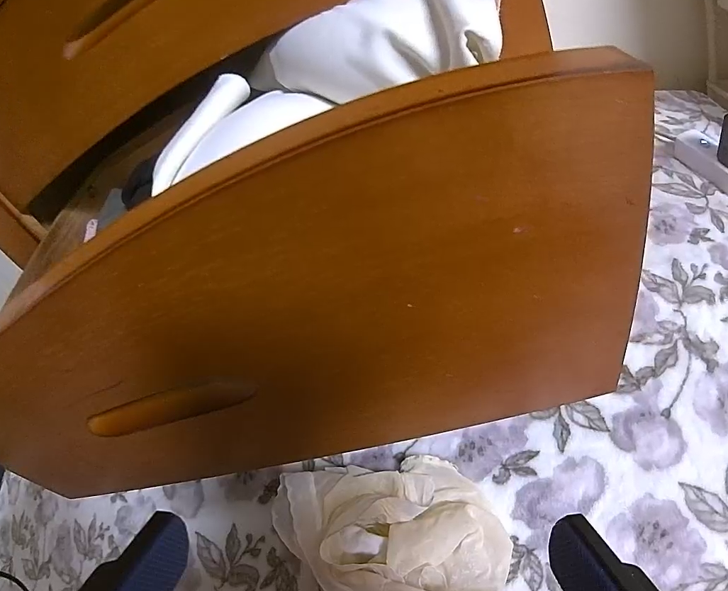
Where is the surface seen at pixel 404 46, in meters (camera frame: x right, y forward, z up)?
(0.019, 0.189, 0.125)

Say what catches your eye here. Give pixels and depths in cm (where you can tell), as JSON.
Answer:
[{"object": "crumpled cream cloth", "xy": [407, 562], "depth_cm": 23.0}, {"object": "power strip", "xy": [712, 158]}]

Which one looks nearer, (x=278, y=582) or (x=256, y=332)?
(x=256, y=332)

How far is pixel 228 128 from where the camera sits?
232 millimetres

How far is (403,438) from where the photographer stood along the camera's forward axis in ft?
0.625

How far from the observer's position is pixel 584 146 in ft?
0.295

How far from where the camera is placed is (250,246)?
0.363 ft

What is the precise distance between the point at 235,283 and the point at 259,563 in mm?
282

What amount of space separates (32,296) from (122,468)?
0.457 feet

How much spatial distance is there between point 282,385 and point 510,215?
0.099m

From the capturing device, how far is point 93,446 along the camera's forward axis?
7.47 inches

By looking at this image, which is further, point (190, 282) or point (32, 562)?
point (32, 562)

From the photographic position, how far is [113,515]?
1.245ft

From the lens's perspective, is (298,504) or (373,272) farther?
(298,504)

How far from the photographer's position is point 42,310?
4.65 inches

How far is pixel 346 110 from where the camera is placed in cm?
9.4

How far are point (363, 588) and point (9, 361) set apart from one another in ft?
0.760

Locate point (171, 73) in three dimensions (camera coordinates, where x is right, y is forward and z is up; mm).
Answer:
(-124, 243, 155)
